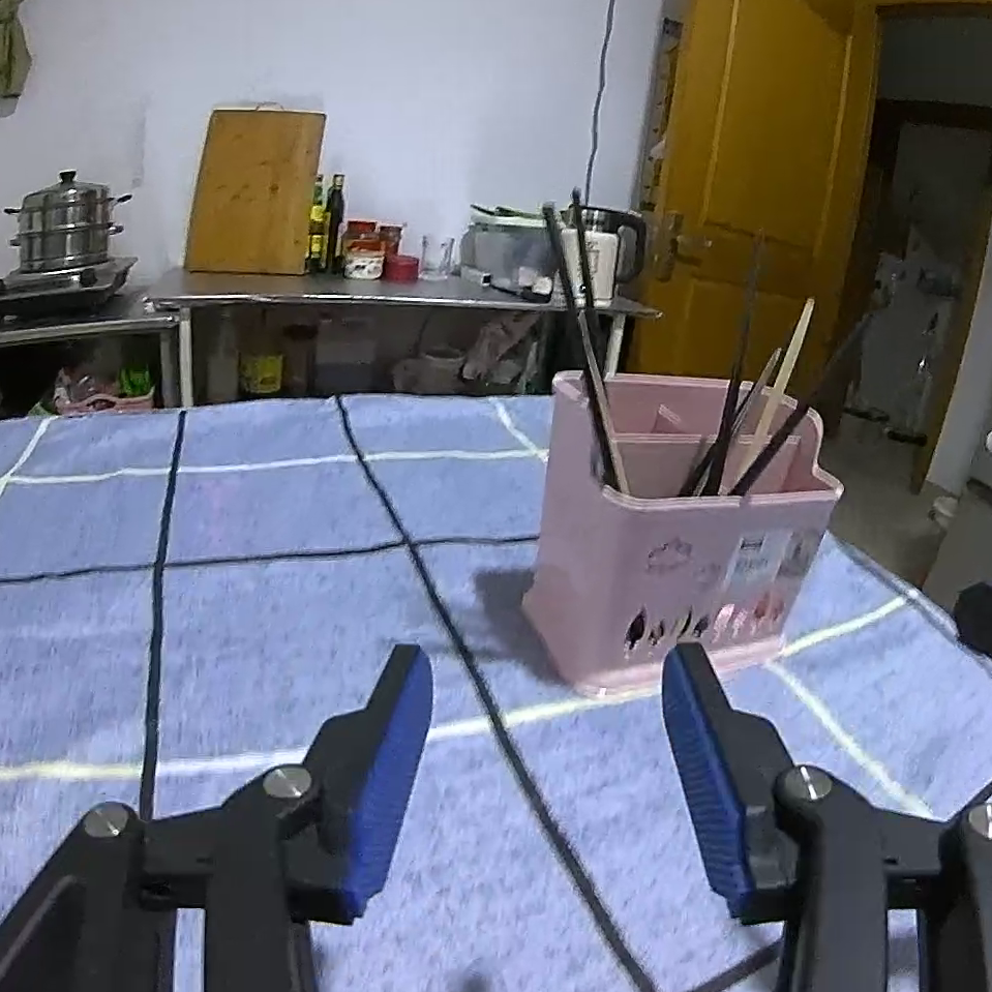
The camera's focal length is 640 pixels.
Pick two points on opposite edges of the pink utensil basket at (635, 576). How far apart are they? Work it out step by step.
Actual size: about 15.2 cm
Edge pixels: (541, 521), (813, 559)
Size in the image = sqrt((813 - 541)^2 + (559 - 521)^2) = 275 px
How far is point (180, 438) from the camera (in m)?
0.509
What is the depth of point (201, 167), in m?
1.286
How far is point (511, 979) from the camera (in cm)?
17.0
